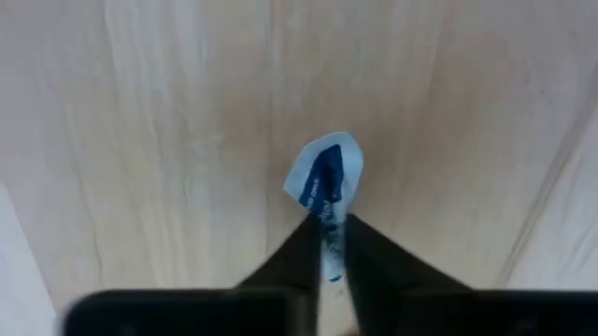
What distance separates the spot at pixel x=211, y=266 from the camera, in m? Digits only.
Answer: 0.117
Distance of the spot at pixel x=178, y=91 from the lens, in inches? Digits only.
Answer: 3.4
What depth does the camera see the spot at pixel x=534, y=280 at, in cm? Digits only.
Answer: 11.3
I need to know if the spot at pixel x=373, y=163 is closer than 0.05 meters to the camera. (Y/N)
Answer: N
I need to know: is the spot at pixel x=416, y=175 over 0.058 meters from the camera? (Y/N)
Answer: Y
